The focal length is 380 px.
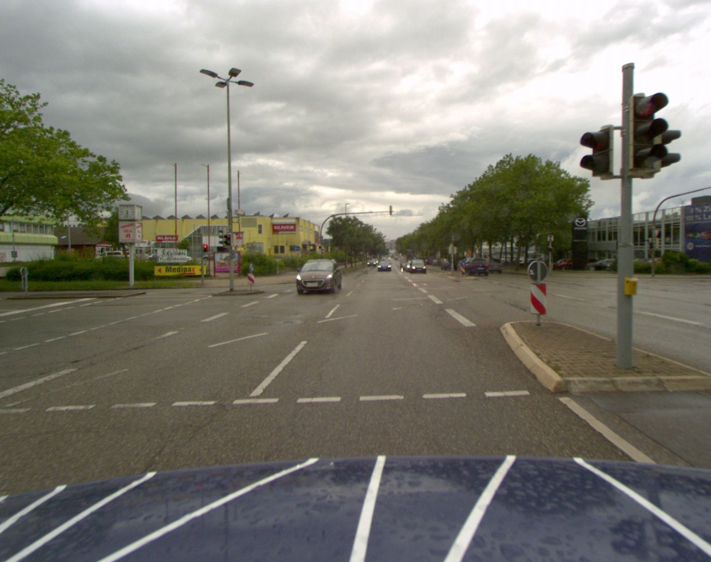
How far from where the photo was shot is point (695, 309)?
35.2 ft

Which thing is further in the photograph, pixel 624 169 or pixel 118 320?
pixel 118 320

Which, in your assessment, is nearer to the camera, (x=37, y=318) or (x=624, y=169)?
(x=624, y=169)

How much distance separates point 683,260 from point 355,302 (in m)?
30.9

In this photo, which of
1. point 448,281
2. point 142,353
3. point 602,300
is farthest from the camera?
point 448,281

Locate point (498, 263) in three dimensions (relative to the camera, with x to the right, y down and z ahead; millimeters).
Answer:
(15639, -1928, 40279)

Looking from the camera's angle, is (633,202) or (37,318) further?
(37,318)

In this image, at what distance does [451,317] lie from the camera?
10325 millimetres

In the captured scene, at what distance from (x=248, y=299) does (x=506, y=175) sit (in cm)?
3581

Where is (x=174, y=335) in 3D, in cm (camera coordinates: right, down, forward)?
(-426, 130, 959)

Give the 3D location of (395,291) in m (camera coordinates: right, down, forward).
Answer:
(2.06, 0.50, 18.73)

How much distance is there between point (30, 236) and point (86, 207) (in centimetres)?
5342

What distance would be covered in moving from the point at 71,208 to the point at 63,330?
16.4 metres

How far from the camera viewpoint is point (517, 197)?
1539 inches

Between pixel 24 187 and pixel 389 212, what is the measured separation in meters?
25.0

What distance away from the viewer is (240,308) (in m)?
14.6

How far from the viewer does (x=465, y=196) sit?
5357 centimetres

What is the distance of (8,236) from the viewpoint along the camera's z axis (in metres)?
61.4

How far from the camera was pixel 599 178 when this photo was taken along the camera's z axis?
13.8 feet

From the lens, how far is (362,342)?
7.84m

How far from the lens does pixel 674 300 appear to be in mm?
13402

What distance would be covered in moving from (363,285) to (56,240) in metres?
68.6

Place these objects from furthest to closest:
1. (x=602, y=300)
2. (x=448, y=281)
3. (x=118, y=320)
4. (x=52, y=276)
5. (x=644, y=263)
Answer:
1. (x=644, y=263)
2. (x=52, y=276)
3. (x=448, y=281)
4. (x=602, y=300)
5. (x=118, y=320)
